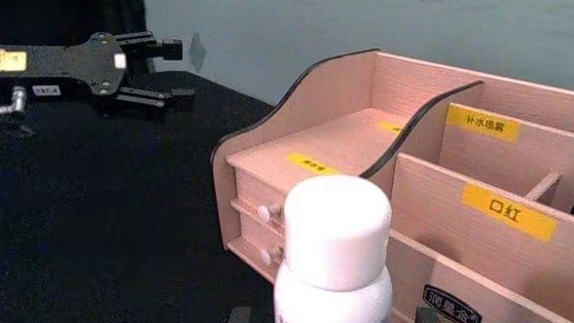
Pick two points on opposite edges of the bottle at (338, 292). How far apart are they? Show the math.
True size ≈ 4.2 cm
Endpoints: (274, 292), (391, 292)
Size in the image = 391 − 274 = 117 px
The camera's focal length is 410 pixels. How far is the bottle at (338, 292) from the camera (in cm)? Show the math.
Distance = focal length × true size ÷ size in the image = 410 × 4.2 ÷ 117 = 14.7 cm
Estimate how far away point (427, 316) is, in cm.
15.3
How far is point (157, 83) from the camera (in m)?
0.757
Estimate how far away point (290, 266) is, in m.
0.139
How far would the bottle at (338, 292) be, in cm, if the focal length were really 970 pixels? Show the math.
Distance = focal length × true size ÷ size in the image = 970 × 4.2 ÷ 117 = 34.8 cm
